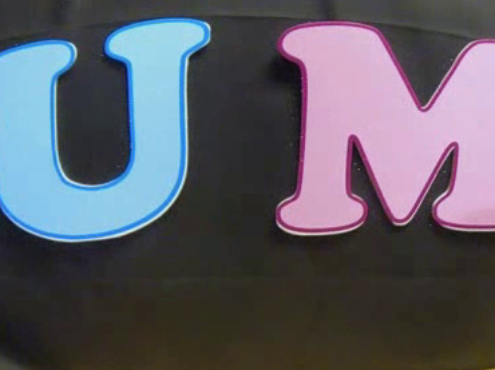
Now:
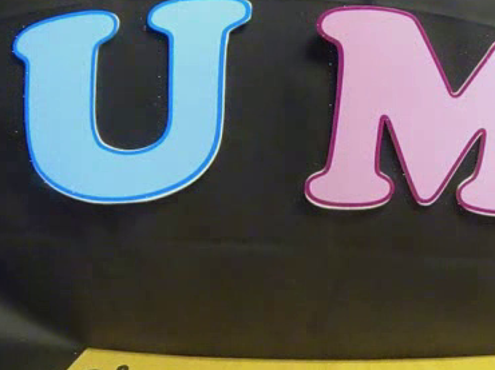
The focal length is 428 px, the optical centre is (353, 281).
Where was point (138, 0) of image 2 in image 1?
[95, 28]
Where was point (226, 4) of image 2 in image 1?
[184, 28]
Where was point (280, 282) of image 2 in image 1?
[258, 311]
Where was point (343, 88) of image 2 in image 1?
[308, 109]
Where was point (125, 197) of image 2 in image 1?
[93, 233]
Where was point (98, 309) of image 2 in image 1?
[77, 347]
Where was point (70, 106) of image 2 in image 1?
[32, 141]
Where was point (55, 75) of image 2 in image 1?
[15, 109]
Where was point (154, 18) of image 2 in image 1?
[111, 45]
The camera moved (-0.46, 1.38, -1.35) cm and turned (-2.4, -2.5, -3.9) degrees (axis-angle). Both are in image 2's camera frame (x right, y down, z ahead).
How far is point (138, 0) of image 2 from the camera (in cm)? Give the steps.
In image 1: (95, 28)
Lens distortion: too large to triangulate
Estimated depth ≈ 37.3 cm
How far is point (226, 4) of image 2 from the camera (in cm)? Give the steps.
In image 1: (184, 28)
Lens distortion: too large to triangulate
Estimated depth ≈ 39.9 cm
